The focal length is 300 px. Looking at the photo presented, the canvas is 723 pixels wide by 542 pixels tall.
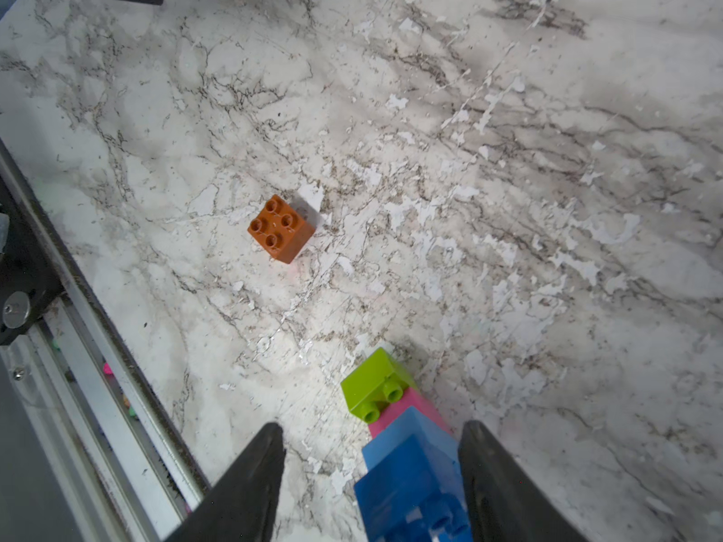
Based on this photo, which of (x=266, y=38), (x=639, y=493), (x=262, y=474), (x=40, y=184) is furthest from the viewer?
(x=40, y=184)

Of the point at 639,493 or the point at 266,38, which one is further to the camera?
the point at 266,38

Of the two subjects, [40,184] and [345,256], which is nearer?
[345,256]

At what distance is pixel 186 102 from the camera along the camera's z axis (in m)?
0.273

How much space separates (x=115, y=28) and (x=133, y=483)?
39.7 cm

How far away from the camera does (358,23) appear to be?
24.1 cm

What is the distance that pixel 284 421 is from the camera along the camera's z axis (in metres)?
0.205

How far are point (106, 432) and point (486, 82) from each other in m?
0.367

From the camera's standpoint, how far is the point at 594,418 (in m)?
0.163

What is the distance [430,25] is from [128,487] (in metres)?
0.387

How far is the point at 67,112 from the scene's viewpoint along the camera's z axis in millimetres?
311

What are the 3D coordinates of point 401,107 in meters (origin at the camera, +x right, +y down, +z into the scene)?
(0.029, -0.111, 0.220)

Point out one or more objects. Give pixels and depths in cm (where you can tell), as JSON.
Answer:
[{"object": "green brick", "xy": [376, 375], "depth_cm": 16.3}, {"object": "orange brick", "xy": [282, 228], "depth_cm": 20.6}, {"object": "pink brick", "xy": [398, 408]}, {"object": "blue brick", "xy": [411, 474], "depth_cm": 11.1}]

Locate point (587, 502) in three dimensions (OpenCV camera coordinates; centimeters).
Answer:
(11.9, 11.3, 15.8)

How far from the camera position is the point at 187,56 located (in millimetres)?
281

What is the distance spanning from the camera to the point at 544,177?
0.618 feet

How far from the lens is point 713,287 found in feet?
0.521

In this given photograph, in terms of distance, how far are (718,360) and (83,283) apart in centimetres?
44.8
